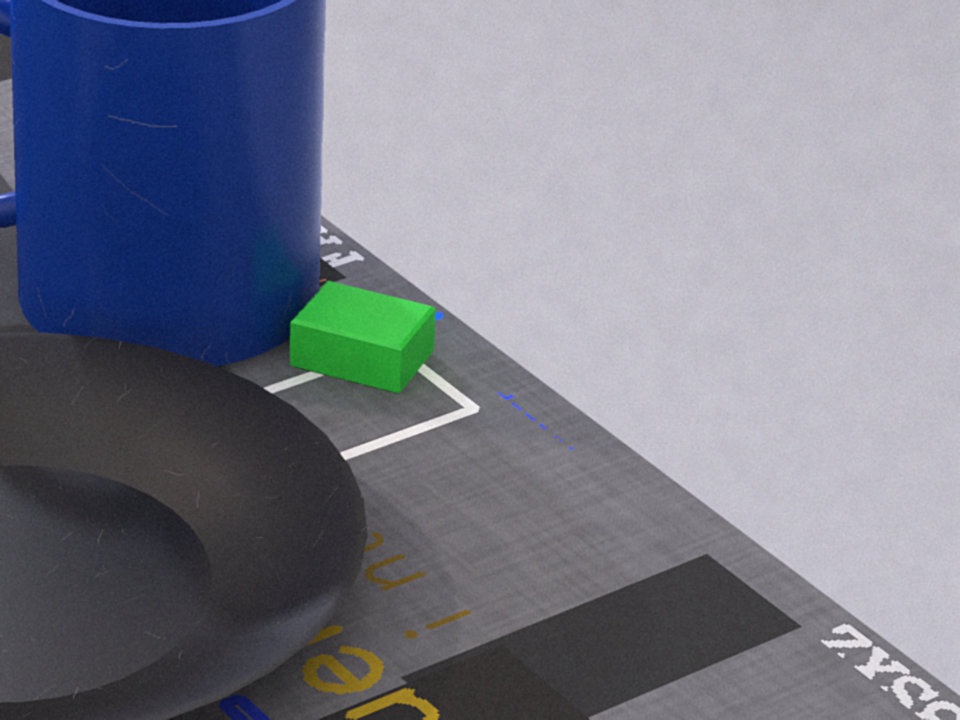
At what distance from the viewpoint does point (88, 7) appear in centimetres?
106.9

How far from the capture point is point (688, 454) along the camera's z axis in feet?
8.319

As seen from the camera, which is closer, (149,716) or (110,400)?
(149,716)

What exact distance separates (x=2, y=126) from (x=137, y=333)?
157mm

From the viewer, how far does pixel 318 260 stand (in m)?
1.072

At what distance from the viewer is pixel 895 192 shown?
2868 mm

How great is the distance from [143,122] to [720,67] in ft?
6.777

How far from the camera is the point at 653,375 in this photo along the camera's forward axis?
2622 mm

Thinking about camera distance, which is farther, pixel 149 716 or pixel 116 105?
pixel 116 105

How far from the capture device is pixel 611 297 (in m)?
2.712

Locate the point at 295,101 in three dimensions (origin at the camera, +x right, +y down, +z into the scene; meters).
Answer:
(-0.052, -0.073, 1.021)

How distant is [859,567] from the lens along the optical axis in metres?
2.428

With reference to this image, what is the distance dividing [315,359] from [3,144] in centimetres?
16.8

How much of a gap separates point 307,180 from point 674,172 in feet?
6.075

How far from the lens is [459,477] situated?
3.307ft

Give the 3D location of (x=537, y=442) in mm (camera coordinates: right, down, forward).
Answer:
(16, 23, 1025)

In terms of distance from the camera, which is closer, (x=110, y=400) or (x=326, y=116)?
(x=110, y=400)
